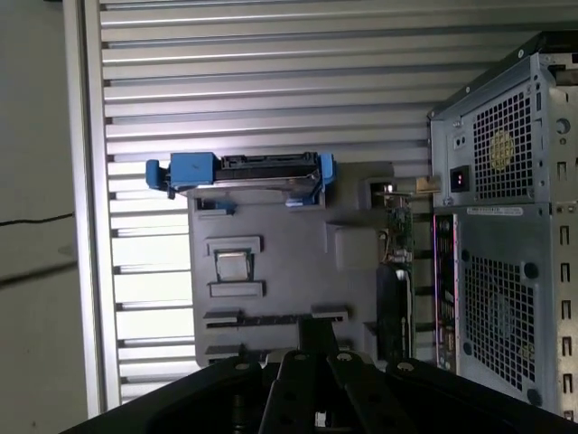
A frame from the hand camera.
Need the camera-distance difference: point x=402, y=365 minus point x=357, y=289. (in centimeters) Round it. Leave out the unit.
-26
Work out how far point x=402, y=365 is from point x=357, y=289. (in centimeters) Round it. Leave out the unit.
27
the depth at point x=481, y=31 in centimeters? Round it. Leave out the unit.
38
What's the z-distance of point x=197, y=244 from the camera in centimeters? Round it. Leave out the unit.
37
